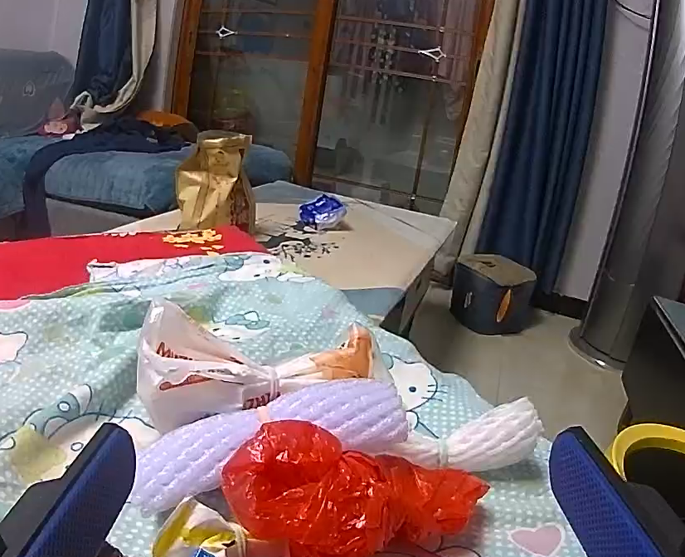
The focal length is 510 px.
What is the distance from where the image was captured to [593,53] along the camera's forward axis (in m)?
1.80

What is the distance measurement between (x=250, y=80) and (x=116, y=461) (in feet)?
9.30

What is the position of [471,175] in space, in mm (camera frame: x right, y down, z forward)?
(548, -439, 2095)

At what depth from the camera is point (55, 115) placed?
8.464 ft

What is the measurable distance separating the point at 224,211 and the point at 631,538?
111.8cm

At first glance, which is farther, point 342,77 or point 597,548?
point 342,77

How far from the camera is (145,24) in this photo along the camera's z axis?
237.4 centimetres

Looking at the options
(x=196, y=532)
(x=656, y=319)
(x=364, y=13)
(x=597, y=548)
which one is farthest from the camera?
(x=364, y=13)

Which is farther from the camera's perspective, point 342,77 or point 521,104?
point 342,77

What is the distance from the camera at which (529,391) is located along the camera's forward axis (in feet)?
5.13

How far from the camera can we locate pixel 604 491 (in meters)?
0.08

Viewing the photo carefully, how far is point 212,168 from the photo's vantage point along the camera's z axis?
109.5cm

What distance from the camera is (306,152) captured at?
260.3 centimetres

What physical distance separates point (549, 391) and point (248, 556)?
5.166 ft

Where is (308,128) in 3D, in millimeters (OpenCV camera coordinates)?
(-178, -777, 2557)

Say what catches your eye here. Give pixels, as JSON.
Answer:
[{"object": "glass door", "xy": [348, 26]}]

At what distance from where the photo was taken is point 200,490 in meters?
0.22

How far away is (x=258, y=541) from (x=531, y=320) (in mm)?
2084
